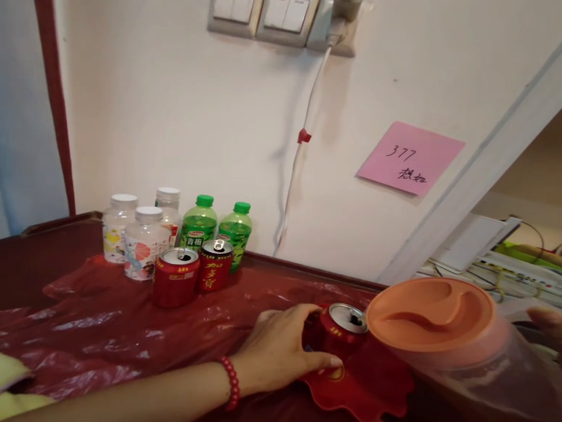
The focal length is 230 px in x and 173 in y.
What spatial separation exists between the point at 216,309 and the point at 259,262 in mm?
204

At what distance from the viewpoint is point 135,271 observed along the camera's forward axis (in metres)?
0.378

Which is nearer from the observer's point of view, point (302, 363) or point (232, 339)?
point (302, 363)

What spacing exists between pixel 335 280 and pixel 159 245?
40.2 cm

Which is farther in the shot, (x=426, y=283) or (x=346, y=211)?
(x=346, y=211)

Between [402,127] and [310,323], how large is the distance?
46.5cm

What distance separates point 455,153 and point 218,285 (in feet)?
1.790

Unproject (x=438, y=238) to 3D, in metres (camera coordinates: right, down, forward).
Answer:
(0.347, 0.084, 0.522)

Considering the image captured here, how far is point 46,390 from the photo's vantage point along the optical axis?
0.220 m

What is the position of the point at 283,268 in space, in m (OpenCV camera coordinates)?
(0.003, 0.186, 0.547)

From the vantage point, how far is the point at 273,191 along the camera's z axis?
513 millimetres

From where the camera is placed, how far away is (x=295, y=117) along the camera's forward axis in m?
0.453

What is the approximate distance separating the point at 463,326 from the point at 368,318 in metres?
0.088

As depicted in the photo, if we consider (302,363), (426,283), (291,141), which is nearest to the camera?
(302,363)

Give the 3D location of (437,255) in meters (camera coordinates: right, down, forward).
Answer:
(0.398, 0.151, 0.599)

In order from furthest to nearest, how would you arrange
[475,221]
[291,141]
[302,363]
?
[475,221] → [291,141] → [302,363]

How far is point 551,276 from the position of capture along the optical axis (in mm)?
664

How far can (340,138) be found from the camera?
45.5 cm

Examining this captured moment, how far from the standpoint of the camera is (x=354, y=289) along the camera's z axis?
1.720 ft

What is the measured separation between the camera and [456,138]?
17.28 inches

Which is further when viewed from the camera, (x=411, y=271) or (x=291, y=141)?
(x=411, y=271)

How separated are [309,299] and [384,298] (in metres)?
0.214

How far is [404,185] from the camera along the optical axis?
0.476 m
